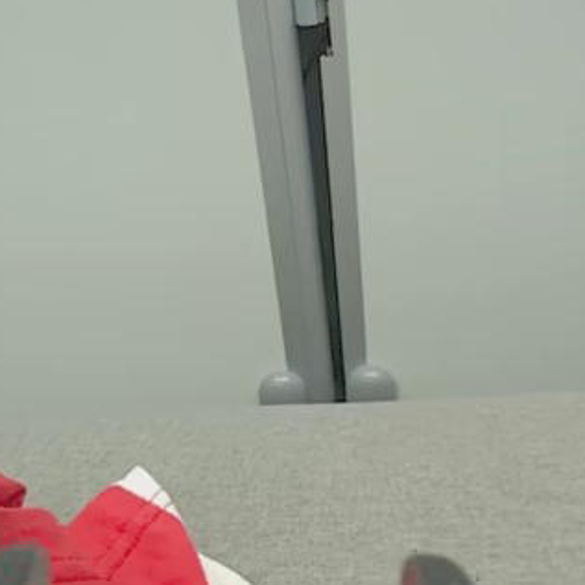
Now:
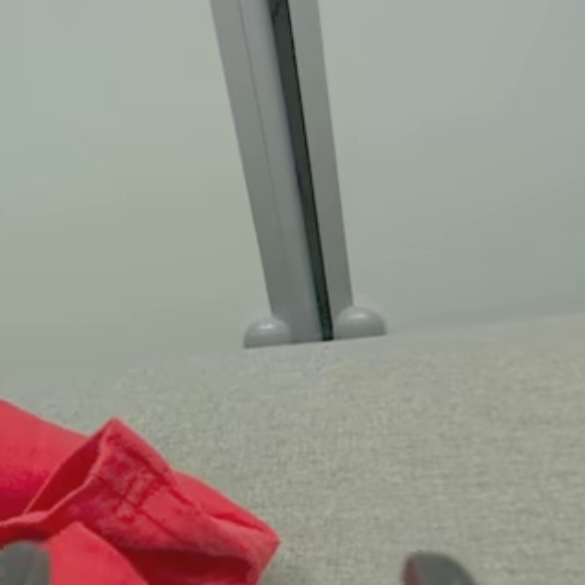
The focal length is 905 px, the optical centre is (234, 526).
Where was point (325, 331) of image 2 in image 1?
[339, 390]
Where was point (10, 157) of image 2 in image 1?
[44, 204]
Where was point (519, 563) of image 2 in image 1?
out of view
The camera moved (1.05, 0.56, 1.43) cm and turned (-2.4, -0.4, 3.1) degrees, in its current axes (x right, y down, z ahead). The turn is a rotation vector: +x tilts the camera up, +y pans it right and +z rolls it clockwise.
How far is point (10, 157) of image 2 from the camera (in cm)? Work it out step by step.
Same point in image 1: (44, 204)
Lens distortion: small
Corrected for the turn = (44, 204) rotated by (2.4, 0.4, -3.1) degrees = (29, 172)
Shift in x = 29 - 10 = 19 px
Pixels from centre = 29 - 234 = -205 px
Depth = (focal length × move right - pixels from centre × move ahead) / shift = (905 × 1.05 - (-205) × 1.43) / 19 = (950.25 - (-293.15)) / 19 = 1243.4 / 19 = 65.4 cm
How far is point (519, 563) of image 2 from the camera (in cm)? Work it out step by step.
Same point in image 1: out of view, so can't triangulate
Depth by eye ≈ 25.2 cm
